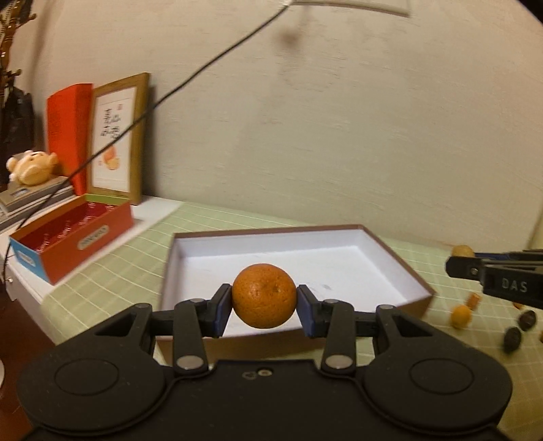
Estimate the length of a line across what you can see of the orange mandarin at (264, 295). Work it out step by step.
Physical size ≈ 3.9 cm
Edge pixels: (264, 263), (264, 329)
Size in pixels = 329 - 263 = 66 px
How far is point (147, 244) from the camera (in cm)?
42.5
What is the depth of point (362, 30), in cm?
36.0
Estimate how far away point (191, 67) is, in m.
0.499
